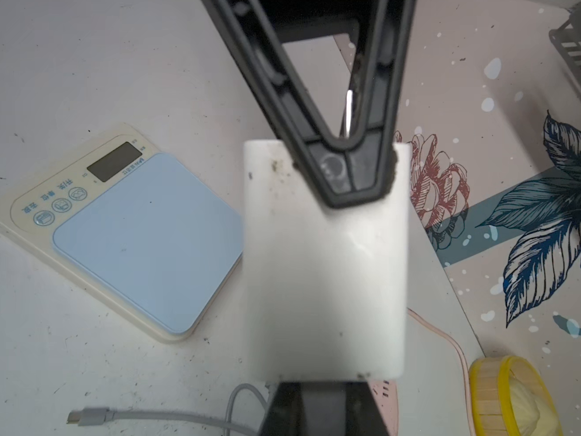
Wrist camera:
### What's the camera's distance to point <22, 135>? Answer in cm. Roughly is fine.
That's 29 centimeters.

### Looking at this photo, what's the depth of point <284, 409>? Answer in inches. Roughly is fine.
About 3 inches.

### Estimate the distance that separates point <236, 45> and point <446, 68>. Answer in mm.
Best guess: 665 millimeters.

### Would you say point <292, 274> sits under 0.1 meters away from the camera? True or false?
true

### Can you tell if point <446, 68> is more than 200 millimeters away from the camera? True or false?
true

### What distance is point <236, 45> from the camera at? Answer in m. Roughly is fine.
Roughly 0.07 meters from the viewpoint.

